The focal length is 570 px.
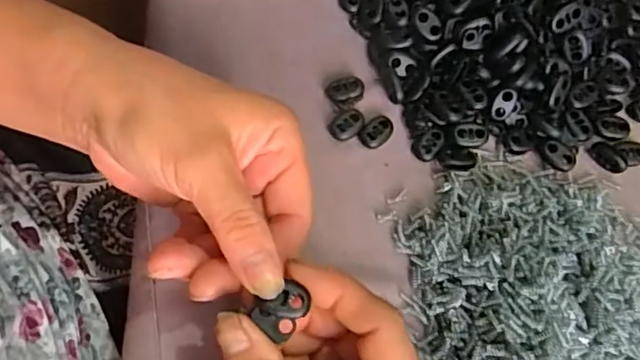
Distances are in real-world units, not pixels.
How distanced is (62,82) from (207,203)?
0.269ft

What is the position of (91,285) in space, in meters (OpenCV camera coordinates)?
(-0.152, 0.070, 0.374)

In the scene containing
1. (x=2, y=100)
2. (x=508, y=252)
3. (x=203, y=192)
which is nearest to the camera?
(x=203, y=192)

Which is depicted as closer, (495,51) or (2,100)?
(2,100)

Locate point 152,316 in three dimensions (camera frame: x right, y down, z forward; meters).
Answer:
(-0.086, 0.070, 0.288)

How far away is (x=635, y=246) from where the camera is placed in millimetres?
316

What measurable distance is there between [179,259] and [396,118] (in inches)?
6.37

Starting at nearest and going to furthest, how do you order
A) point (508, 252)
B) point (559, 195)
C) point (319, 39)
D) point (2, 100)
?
point (2, 100), point (508, 252), point (559, 195), point (319, 39)

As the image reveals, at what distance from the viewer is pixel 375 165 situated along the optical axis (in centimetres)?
32.3

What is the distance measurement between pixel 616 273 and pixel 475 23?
0.150 meters

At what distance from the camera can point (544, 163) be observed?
330 millimetres

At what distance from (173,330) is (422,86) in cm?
19.2

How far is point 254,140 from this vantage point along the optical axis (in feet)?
0.767

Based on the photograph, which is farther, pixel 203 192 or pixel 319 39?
pixel 319 39

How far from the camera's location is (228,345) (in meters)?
0.213

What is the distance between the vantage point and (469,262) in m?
0.290

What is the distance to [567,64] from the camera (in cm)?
33.3

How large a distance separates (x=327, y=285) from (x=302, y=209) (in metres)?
0.038

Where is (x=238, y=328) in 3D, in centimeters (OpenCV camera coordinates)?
(-3.1, 5.6, 21.2)

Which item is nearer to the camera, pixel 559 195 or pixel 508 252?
pixel 508 252

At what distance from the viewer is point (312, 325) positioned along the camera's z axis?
235mm

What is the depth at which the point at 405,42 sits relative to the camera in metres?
0.334

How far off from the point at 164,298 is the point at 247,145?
108mm
